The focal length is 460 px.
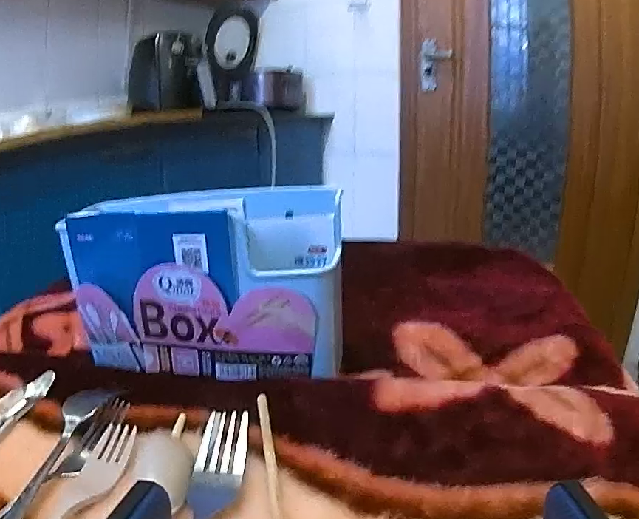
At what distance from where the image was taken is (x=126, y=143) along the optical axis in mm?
901

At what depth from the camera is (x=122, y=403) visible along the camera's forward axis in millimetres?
238

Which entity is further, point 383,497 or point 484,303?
point 484,303

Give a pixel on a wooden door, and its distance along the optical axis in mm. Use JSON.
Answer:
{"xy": [532, 86], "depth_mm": 1255}

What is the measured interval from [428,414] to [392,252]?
313 millimetres

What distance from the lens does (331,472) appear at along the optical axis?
19.0cm

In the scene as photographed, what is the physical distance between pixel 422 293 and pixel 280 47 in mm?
1535

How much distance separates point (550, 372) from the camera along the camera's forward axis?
28.3cm

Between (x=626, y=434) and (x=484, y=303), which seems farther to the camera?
(x=484, y=303)

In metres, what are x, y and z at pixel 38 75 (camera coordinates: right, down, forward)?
(-0.847, -0.606, 1.107)

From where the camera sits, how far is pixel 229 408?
0.795 feet

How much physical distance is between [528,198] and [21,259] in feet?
4.562

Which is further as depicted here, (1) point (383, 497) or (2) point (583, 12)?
(2) point (583, 12)

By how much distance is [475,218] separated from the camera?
1.455 metres

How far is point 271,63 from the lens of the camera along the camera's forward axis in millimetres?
1672

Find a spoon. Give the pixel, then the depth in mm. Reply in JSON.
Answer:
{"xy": [162, 470], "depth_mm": 176}

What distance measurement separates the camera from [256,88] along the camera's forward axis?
1447 millimetres

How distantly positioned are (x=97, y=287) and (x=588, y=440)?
30.7cm

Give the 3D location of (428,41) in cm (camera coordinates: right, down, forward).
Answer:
(33.9, -74.2, 136.1)
